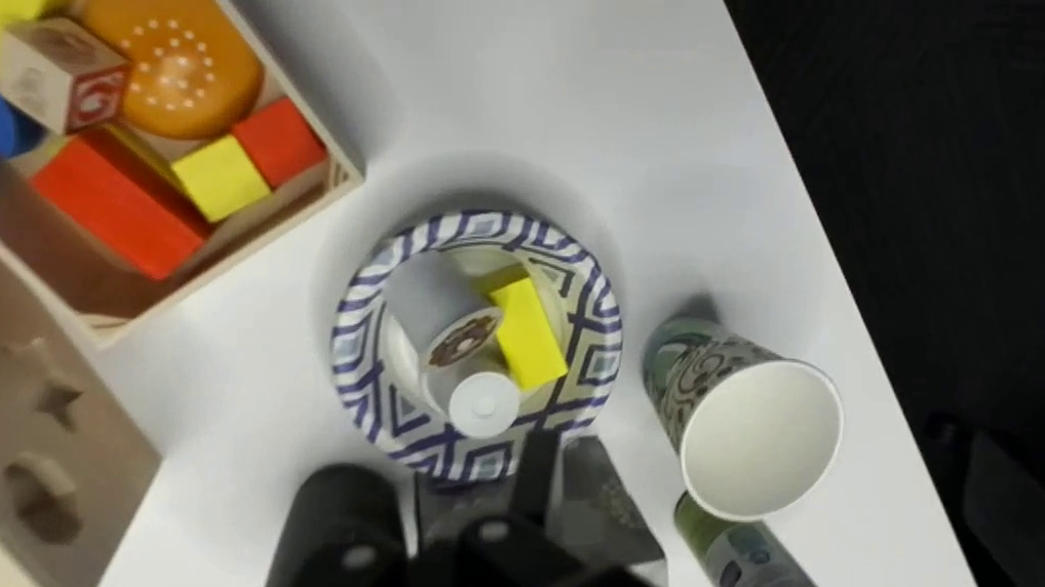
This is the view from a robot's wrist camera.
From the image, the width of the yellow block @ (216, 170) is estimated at 1.2 inches.
